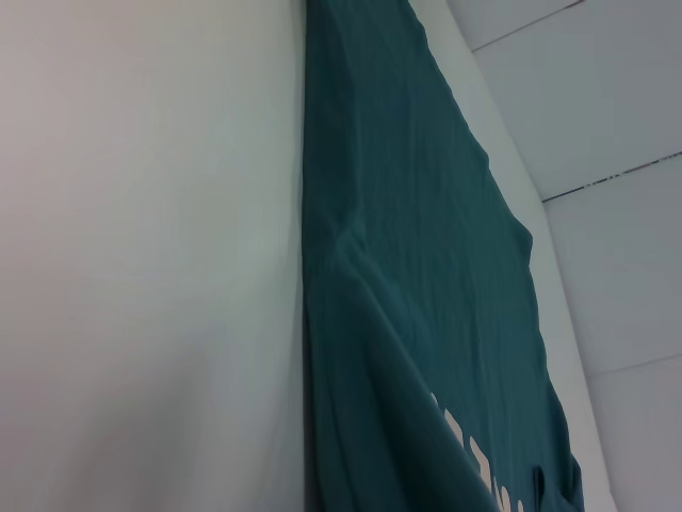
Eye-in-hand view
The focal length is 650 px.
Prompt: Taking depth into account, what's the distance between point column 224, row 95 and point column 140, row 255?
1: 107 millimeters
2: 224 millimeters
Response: 1

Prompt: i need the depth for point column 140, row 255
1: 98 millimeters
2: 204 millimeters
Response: 2

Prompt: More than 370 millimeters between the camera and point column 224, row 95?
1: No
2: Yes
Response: 1

